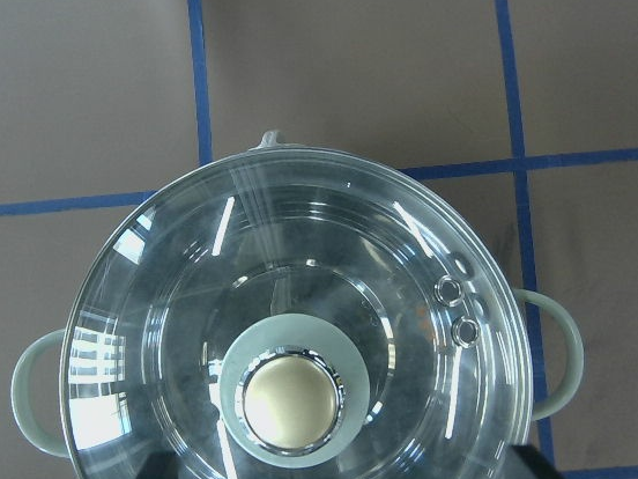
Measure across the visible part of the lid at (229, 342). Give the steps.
True size ≈ 23.7 cm
Opposite edges: (66, 342), (526, 342)
Apparent size = 526 - 66 = 460 px
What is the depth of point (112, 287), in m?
0.287
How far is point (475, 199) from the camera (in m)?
0.410
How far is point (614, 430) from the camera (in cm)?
39.7
